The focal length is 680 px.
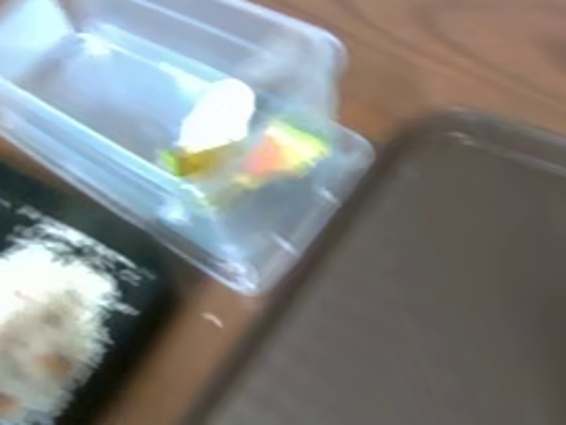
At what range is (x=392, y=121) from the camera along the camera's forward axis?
47.9 centimetres

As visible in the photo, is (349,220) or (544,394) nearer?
(544,394)

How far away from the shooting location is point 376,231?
0.43m

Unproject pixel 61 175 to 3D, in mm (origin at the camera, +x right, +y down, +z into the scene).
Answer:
(-173, -29, 520)

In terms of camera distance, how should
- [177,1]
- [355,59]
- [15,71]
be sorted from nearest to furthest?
[177,1]
[355,59]
[15,71]

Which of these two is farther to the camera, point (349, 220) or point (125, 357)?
point (349, 220)

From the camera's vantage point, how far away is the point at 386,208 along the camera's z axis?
17.17 inches

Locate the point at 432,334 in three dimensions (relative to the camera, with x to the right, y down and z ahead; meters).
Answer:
(0.084, 0.069, 0.379)

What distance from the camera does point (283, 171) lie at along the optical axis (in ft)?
1.36

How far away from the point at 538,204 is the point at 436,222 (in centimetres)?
6.0

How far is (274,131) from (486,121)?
153 mm

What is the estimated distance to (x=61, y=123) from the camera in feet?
1.34

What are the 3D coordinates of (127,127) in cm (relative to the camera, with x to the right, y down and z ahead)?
(-12.3, -6.6, 53.1)

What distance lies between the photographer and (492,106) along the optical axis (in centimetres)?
46.8

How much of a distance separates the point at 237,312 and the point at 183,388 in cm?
5.8

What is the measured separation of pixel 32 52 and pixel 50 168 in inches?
4.54

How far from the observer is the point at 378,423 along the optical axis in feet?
1.17

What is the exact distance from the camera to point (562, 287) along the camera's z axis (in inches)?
14.89

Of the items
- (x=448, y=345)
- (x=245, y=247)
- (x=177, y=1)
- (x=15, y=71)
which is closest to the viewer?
(x=448, y=345)

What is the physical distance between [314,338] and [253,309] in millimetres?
45

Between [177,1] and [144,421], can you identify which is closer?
[144,421]

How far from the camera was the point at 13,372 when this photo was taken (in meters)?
0.42

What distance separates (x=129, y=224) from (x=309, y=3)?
252 millimetres
